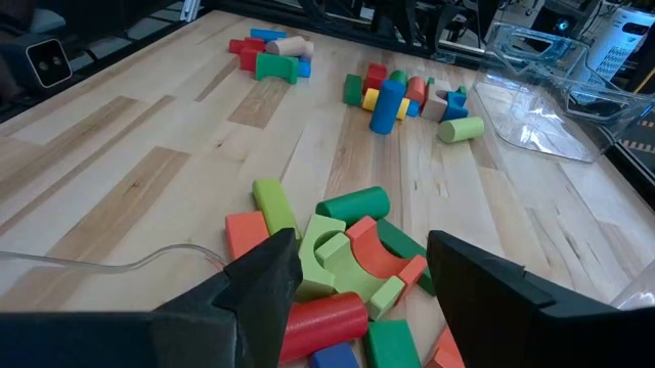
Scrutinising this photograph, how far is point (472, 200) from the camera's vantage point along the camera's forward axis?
360 mm

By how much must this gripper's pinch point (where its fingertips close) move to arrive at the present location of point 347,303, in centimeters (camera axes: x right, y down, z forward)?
(-0.3, 5.7, 10.0)

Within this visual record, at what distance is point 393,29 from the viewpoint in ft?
2.30

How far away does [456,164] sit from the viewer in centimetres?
41.2

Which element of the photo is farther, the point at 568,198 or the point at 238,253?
the point at 568,198

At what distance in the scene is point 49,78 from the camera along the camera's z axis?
0.35 m

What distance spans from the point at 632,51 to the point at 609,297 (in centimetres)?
205.9

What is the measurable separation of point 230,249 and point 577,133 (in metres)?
0.58

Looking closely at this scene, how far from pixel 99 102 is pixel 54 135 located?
0.07 metres

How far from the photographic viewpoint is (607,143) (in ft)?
1.69

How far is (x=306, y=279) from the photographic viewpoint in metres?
0.22

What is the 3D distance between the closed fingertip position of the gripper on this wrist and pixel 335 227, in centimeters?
14.6

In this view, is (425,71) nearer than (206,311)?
No

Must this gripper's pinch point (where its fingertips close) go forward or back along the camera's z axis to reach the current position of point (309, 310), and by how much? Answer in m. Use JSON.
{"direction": "forward", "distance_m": 0.093}

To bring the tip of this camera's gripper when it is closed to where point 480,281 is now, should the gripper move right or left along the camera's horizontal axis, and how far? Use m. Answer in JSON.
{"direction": "right", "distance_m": 0.022}

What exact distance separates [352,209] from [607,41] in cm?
213.3

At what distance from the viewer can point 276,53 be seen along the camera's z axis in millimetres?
494

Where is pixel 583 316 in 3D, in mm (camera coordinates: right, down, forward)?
(38, 20, 50)

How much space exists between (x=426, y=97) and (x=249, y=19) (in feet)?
1.41

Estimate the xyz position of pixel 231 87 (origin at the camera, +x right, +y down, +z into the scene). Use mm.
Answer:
(-142, -133, 452)

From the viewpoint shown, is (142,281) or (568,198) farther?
(568,198)

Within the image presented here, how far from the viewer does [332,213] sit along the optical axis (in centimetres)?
27.0

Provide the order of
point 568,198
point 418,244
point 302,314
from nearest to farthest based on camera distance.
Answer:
point 302,314, point 418,244, point 568,198

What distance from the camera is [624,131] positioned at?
1.711 feet

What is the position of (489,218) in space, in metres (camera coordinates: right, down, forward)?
(0.162, 0.035, 0.345)

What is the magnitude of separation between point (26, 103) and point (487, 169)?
0.52m

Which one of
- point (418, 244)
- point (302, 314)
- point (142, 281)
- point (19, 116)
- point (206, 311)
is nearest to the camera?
point (206, 311)
